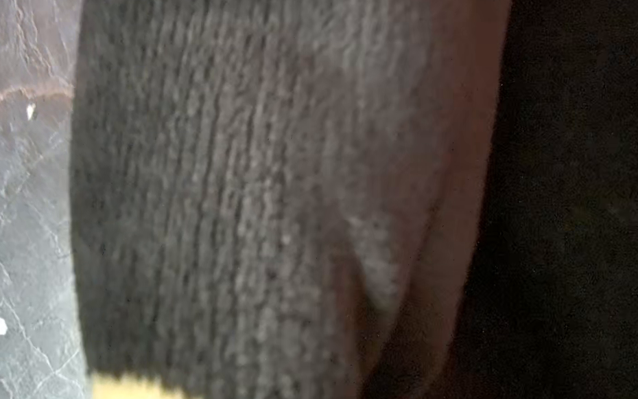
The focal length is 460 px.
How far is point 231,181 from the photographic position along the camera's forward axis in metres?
0.066

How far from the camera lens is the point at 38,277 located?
16.5 centimetres

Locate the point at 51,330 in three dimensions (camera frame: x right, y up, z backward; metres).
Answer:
(-0.101, -0.047, -0.162)

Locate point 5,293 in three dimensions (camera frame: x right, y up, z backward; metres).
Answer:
(-0.124, -0.035, -0.165)

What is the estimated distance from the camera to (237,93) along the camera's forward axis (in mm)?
66

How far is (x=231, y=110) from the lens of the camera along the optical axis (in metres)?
0.066

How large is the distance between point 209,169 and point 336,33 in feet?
0.089

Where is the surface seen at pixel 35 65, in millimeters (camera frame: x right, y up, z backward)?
(-121, 53, -175)

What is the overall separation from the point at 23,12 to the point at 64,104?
1.90 inches

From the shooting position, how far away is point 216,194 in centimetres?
6.5

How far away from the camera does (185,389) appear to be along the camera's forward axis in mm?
63

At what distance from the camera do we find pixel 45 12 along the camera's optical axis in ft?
0.584

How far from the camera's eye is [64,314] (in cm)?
16.3

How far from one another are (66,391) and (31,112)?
0.104 metres

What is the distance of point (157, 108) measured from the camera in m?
0.066
